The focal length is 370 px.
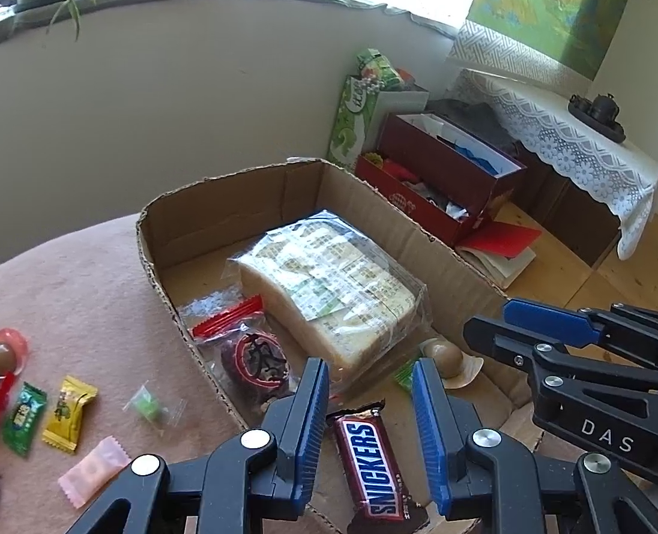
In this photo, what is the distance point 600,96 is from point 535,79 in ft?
1.218

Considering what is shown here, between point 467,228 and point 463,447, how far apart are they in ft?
2.425

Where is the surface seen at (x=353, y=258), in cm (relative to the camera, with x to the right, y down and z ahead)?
(1.6, -0.6, 24.0)

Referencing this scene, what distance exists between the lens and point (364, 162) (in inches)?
32.93

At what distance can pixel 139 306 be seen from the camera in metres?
0.240

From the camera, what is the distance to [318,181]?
315 millimetres

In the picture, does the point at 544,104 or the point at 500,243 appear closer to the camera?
the point at 500,243

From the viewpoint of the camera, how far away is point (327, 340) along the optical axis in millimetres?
206

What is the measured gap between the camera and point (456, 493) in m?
0.062

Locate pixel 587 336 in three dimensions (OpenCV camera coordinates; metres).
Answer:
(0.128, 0.035, 0.150)

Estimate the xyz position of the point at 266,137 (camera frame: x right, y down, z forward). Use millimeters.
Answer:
(-147, -295, 806)

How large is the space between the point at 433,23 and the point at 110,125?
0.820m

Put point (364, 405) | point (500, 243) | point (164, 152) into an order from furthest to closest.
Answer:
1. point (500, 243)
2. point (164, 152)
3. point (364, 405)

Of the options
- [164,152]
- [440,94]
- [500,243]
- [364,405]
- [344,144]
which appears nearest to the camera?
[364,405]

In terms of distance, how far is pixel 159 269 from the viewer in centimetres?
25.9

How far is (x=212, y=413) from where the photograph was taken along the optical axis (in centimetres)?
19.7

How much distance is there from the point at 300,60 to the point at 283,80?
5.9 centimetres

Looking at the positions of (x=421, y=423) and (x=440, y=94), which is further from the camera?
(x=440, y=94)

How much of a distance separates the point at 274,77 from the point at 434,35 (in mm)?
488

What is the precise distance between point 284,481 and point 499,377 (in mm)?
206

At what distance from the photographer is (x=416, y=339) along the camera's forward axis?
24.9 cm

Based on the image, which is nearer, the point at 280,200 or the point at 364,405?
the point at 364,405

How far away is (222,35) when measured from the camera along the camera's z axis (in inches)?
22.63
